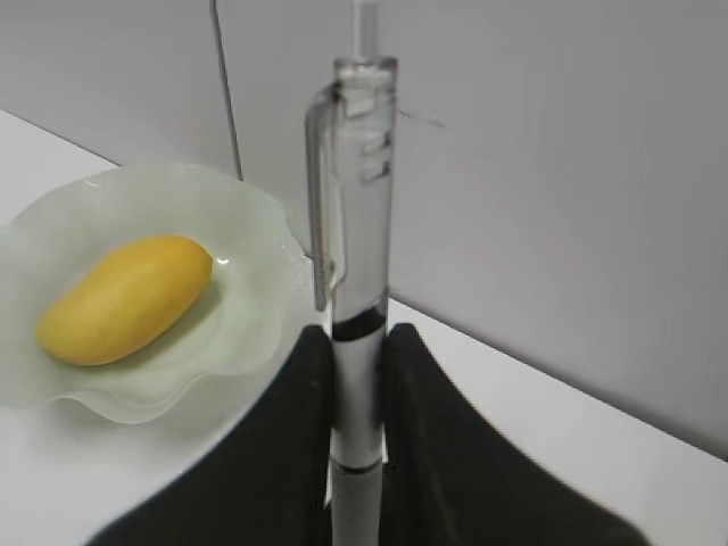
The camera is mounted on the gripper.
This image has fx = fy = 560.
### Determine whether pixel <184, 211> is positioned at a distance of less than 270 mm from the camera.
No.

### For pixel <610, 98> and pixel <184, 395>, whose distance to the camera is larger?
Pixel <184, 395>.

### How much deeper does pixel <429, 338> sit in the image than pixel <704, 211> in mm?
About 139 mm.

### How far into the scene is pixel <141, 366>, counting from the camera in mm?
About 385 mm.

### Please compute the straight-line distance between pixel <704, 211> and pixel <184, 211>. [mm]
About 357 mm.

### distance from camera to pixel <338, 353> in mm?
About 109 mm.

### How far is it from pixel <429, 338> over to pixel <141, 366> in mm?
About 202 mm.

